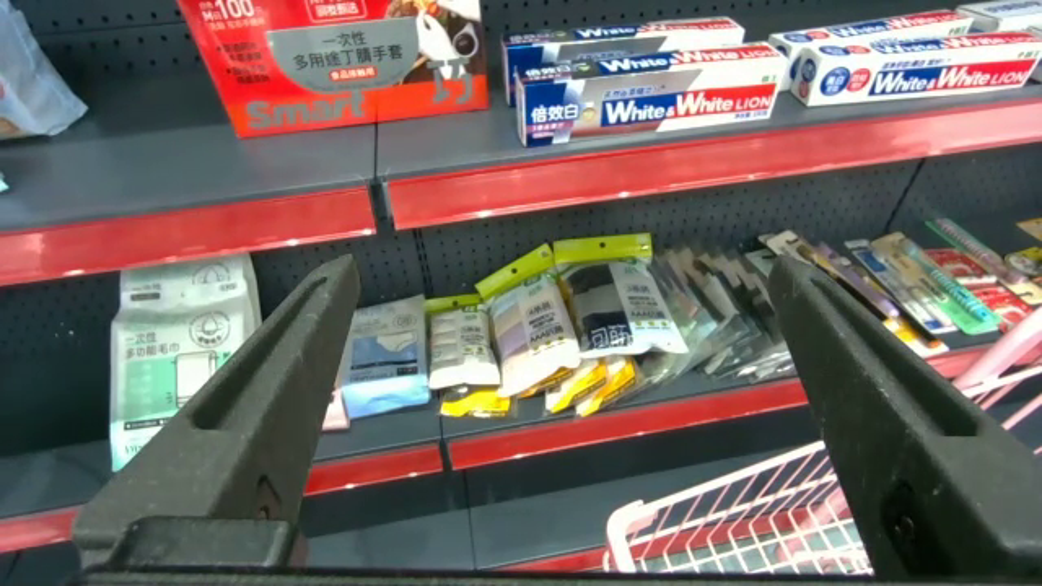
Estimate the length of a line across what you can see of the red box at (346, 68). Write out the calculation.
Real span ~ 23.5 cm
Endpoints: (209, 68), (485, 68)
Span in the image = 485 - 209 = 276 px
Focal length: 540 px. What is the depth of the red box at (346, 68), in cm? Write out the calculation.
Distance = focal length * real span / span in the image = 540 * 23.5 / 276 = 46.0 cm
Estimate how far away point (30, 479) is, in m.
0.73
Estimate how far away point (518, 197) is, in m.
0.46
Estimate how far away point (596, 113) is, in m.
0.45
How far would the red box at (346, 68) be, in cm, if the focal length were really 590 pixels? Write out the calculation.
Distance = focal length * real span / span in the image = 590 * 23.5 / 276 = 50.2 cm
